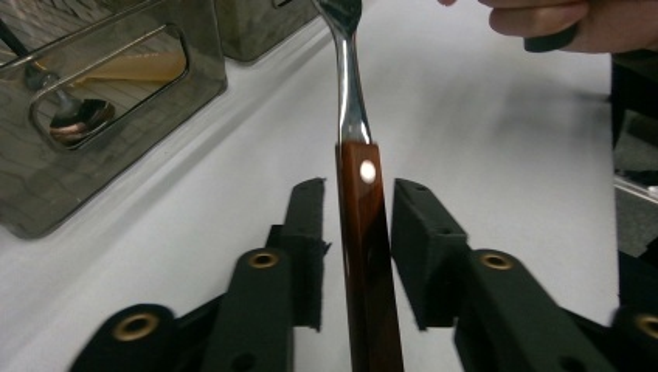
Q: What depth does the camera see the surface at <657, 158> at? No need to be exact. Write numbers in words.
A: One hundred five centimetres.
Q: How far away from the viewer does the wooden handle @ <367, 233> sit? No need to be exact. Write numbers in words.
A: Nine centimetres.
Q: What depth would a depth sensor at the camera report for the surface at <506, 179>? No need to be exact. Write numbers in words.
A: Twenty-one centimetres.
